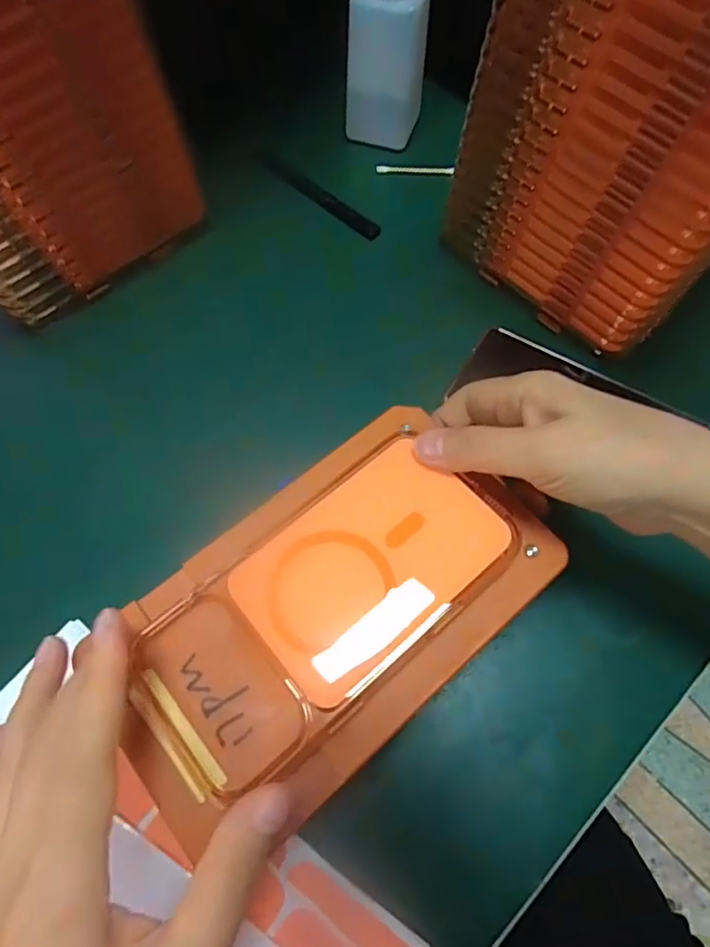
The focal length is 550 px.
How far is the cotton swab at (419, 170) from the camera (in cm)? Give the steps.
Opposite edges: (375, 169), (453, 171)
Actual size ~ 6.4 cm
Size in the image = sqrt((453 - 375)**2 + (171 - 169)**2) = 78 px
Distance from the camera = focal length * actual size / size in the image = 550 * 6.4 / 78 = 45.1 cm
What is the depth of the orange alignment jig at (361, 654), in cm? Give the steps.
Opposite edges: (139, 779), (516, 490)
Actual size ~ 20.5 cm
Size in the image = sqrt((516 - 139)**2 + (779 - 490)**2) = 475 px
Distance from the camera = focal length * actual size / size in the image = 550 * 20.5 / 475 = 23.7 cm
